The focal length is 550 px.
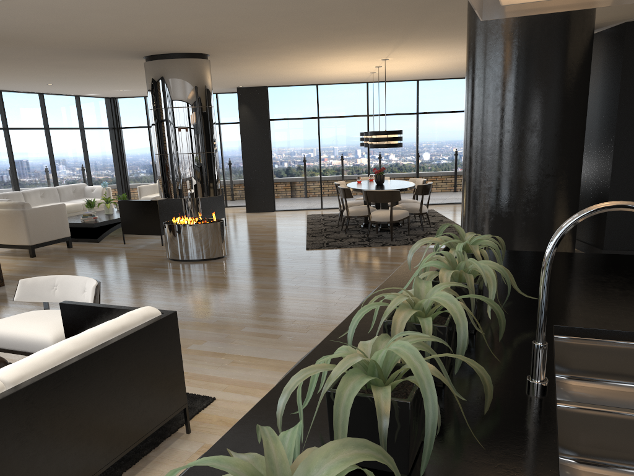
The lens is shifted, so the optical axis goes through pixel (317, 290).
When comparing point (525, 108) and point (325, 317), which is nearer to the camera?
point (525, 108)

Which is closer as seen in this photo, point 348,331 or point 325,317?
point 348,331

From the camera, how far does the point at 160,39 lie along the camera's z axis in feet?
19.8

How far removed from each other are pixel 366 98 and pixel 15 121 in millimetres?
7229

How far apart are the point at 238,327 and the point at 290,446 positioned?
431 centimetres

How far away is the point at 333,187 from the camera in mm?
12586

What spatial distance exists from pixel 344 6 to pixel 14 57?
451 cm

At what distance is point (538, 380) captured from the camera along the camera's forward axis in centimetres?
122

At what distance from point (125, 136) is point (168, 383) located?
39.3ft

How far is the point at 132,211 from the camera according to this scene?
9.07m

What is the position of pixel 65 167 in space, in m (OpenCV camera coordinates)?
(-5.54, -2.72, 12.07)

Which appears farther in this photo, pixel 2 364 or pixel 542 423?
pixel 2 364

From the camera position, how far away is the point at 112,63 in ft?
25.1

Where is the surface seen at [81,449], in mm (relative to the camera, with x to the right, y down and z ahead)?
(-1041, 700, 2415)

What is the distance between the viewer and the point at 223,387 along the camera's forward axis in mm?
3764

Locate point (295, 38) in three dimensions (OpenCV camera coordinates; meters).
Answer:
(-0.25, -2.91, 6.30)

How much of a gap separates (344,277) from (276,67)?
14.1 feet

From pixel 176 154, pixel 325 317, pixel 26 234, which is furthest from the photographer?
pixel 26 234

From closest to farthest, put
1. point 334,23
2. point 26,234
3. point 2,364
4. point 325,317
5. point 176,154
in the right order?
1. point 2,364
2. point 325,317
3. point 334,23
4. point 176,154
5. point 26,234

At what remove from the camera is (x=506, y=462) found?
3.17 feet

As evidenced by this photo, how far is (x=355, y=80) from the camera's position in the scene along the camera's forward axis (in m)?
11.6

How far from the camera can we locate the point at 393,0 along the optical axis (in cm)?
473

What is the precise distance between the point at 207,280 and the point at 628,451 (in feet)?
19.2
